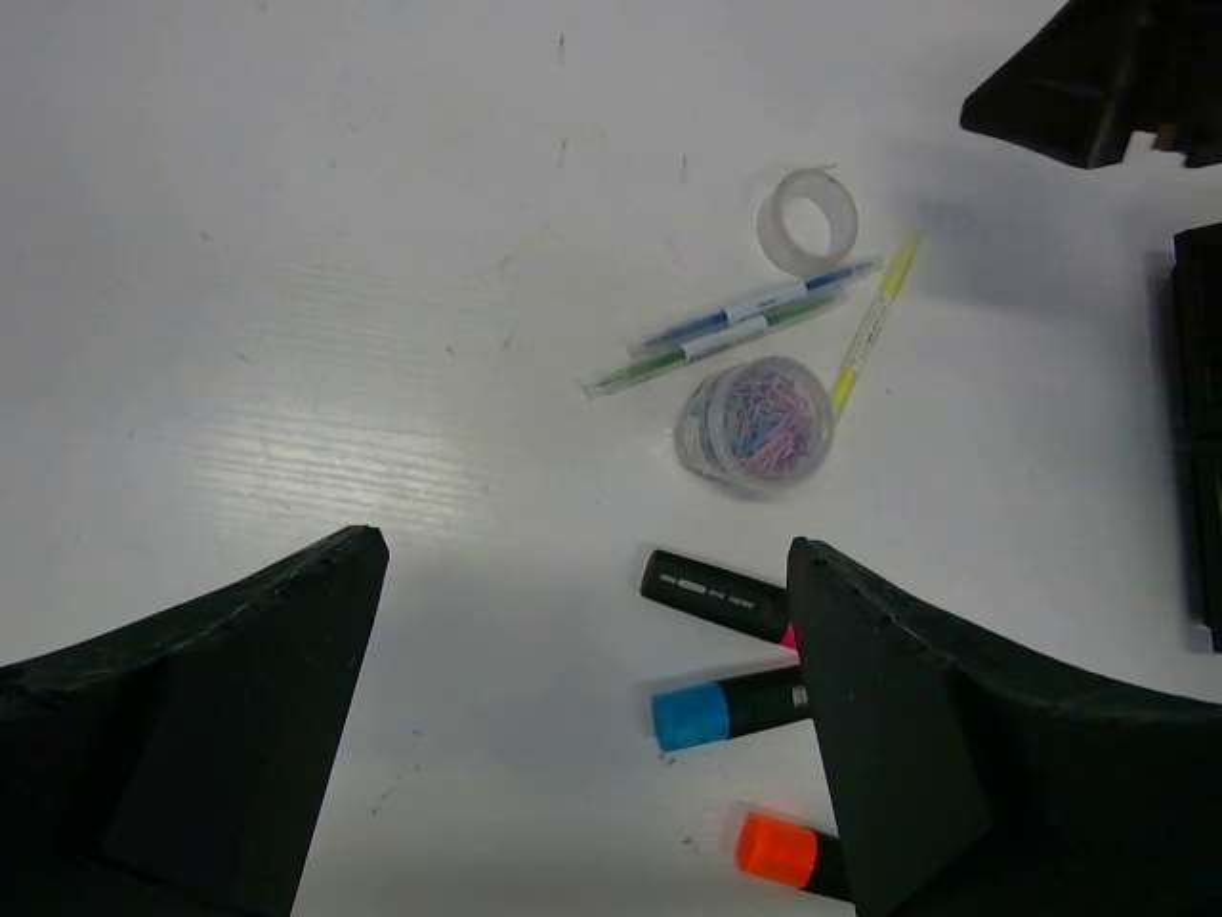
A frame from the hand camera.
depth reading for the pot: 0.331 m
gripper opening for the pot: 0.073 m
